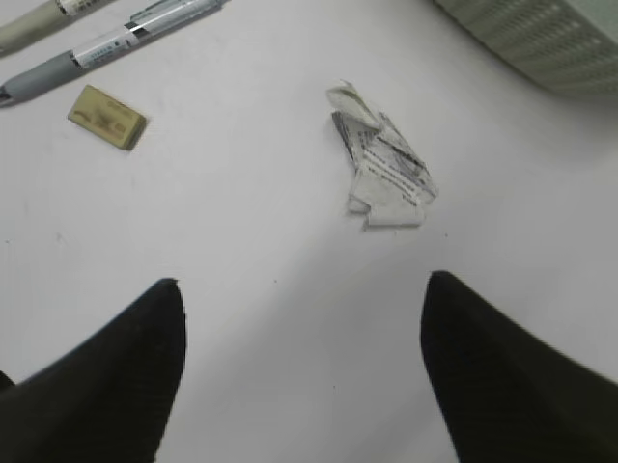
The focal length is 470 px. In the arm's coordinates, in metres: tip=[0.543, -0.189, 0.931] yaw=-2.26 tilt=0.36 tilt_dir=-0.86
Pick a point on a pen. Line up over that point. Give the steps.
Pen: at (166, 14)
Where the gripper would land: (284, 239)
Error right in the image ≈ -0.062 m
Error up in the image ≈ 0.121 m
Image right, in the arm's axes = (cos(yaw), sin(yaw)) = (cos(-2.26), sin(-2.26)) = (-0.636, -0.772)
Image up, in the arm's axes = (-sin(yaw), cos(yaw)) = (0.772, -0.636)
Move = error right × image right + error up × image up = -0.062 × (-0.636, -0.772) + 0.121 × (0.772, -0.636) = (0.133, -0.029) m
Goal = tip + move = (0.543, -0.189) + (0.133, -0.029) = (0.676, -0.218) m
Distance to move = √(0.133² + (-0.029)²) = 0.136 m
Lined up before the move (within 0.02 m)? 0.136 ≥ 0.02, so no
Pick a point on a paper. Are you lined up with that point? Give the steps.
Paper: at (393, 192)
Where the gripper would land: (284, 239)
Error right in the image ≈ 0.062 m
Error up in the image ≈ 0.027 m
Image right, in the arm's axes = (cos(yaw), sin(yaw)) = (cos(-2.26), sin(-2.26)) = (-0.636, -0.772)
Image up, in the arm's axes = (-sin(yaw), cos(yaw)) = (0.772, -0.636)
Move = error right × image right + error up × image up = 0.062 × (-0.636, -0.772) + 0.027 × (0.772, -0.636) = (-0.019, -0.065) m
Goal = tip + move = (0.543, -0.189) + (-0.019, -0.065) = (0.524, -0.254) m
Distance to move = √((-0.019)² + (-0.065)²) = 0.068 m
Lined up (within 0.02 m)? 0.068 ≥ 0.02, so no
